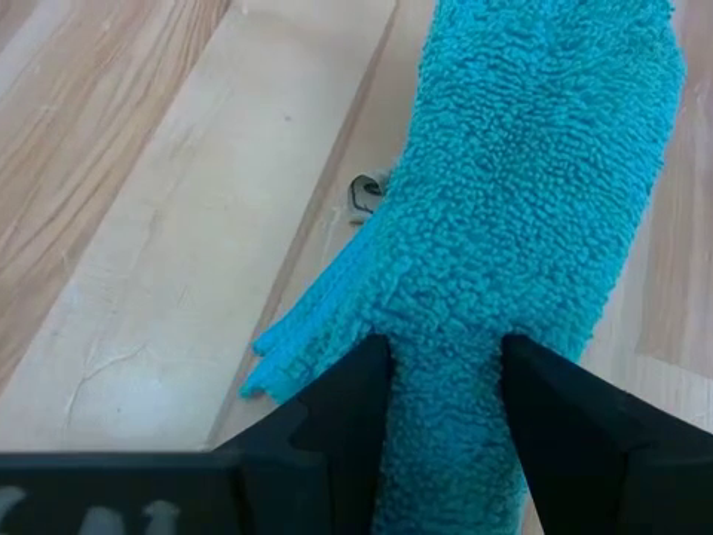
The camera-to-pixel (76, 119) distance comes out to 0.116 metres.
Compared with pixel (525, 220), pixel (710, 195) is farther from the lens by 0.020 metres.
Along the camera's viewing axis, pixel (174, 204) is 0.111 metres out.
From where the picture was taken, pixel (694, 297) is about 0.115 metres away.
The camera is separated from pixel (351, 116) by 0.123 metres.
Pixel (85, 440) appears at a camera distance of 0.098 metres.
